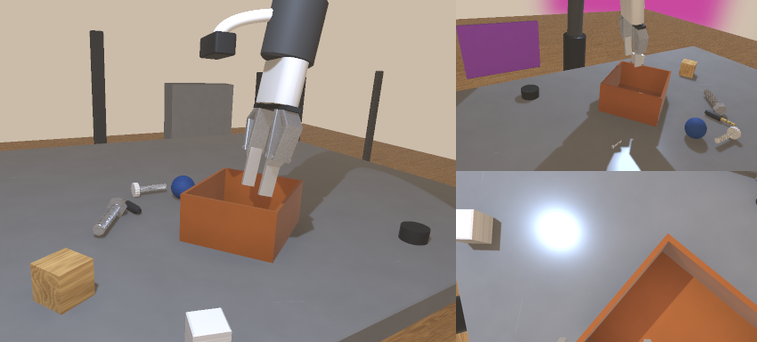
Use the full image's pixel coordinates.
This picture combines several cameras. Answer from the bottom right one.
farther one between the surface at (748, 329) and the surface at (458, 194): the surface at (458, 194)
estimated depth of the bin at pixel (690, 333): 8.2 inches
the cube at pixel (468, 226) depth (from camera): 9.1 inches
the surface at (555, 238) depth from viewpoint: 9.7 inches
